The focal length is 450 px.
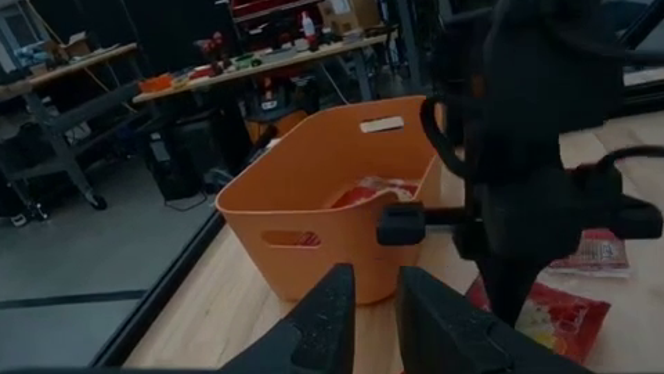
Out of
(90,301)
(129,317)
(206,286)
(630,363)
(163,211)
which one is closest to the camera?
(630,363)

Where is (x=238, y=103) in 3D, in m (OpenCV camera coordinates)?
(-0.625, -0.558, 3.049)

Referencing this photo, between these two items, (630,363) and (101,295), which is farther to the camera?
(101,295)

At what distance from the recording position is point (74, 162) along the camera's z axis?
328.4cm

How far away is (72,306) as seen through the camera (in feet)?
7.24

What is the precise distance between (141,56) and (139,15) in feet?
1.07

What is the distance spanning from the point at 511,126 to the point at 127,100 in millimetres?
3803

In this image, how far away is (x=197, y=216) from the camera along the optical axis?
9.198 ft

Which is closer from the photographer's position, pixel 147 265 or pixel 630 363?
pixel 630 363

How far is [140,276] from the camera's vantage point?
2.32 meters

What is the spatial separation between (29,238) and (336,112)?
3.40 metres

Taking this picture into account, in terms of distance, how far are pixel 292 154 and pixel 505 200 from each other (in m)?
0.34

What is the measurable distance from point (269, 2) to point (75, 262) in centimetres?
227.2

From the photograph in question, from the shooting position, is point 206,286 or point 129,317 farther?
point 206,286

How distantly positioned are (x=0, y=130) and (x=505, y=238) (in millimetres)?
4033

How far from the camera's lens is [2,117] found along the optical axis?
3.33 meters

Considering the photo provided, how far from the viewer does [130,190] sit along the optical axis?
3.52 m

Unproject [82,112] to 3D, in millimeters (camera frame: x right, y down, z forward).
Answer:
(-1843, -544, 3353)

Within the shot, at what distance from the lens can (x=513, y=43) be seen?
201 mm

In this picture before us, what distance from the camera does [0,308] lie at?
2.38m

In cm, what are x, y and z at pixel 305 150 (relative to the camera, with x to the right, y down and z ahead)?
(-3.4, -4.6, 57.1)

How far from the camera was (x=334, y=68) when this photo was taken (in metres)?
3.10

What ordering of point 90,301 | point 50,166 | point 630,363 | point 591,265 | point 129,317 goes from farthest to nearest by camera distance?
point 50,166
point 90,301
point 129,317
point 591,265
point 630,363
